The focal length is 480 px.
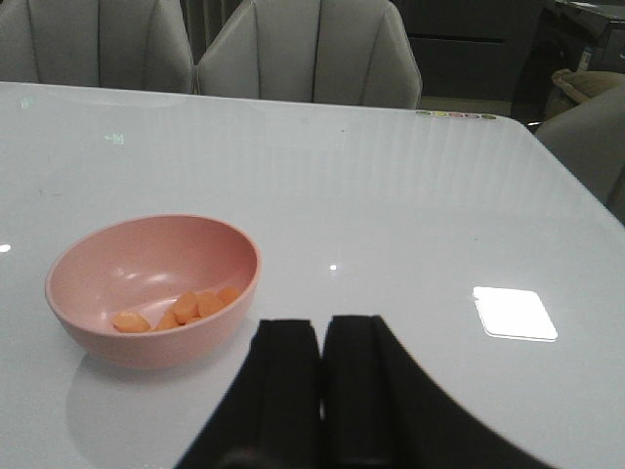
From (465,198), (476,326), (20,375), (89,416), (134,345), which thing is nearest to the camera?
(134,345)

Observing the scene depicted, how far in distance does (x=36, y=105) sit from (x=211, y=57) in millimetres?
380

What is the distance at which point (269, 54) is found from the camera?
42.55 inches

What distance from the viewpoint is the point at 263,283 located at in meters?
0.41

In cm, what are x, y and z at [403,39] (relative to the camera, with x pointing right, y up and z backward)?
(19.6, 38.3, -100.9)

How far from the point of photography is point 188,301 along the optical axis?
0.35 metres

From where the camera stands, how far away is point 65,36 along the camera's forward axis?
1.09 m

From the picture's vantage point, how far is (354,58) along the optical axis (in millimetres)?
1066

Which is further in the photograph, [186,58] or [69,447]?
[186,58]

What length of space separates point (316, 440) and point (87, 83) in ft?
4.05

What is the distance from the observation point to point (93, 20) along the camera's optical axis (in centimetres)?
110.0

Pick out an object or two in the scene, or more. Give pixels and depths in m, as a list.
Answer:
- ham (191,307): 0.343 m
- pink bowl (147,284): 0.373 m

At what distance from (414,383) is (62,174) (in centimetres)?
57.4

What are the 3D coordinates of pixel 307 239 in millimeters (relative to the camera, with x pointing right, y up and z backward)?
(-3, -16, -472)

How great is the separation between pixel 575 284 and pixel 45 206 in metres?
0.52

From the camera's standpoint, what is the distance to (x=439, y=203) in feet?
1.82

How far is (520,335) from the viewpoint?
374mm

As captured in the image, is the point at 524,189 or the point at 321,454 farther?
the point at 524,189
